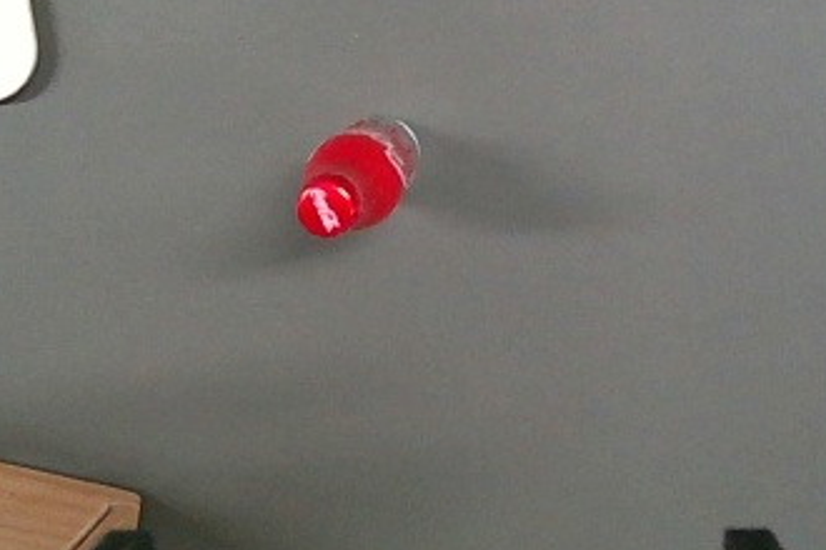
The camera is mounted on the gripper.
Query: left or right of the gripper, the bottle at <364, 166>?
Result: left
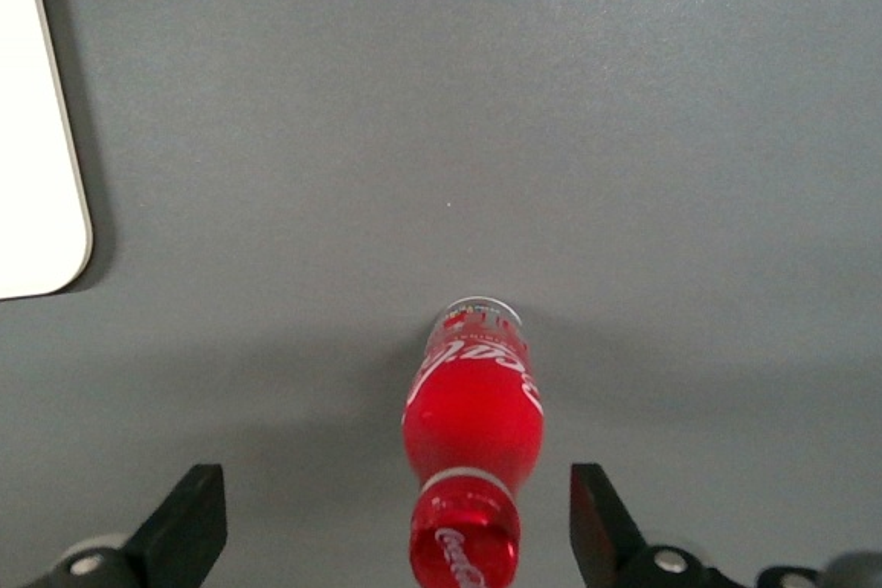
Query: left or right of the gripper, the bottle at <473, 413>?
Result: right
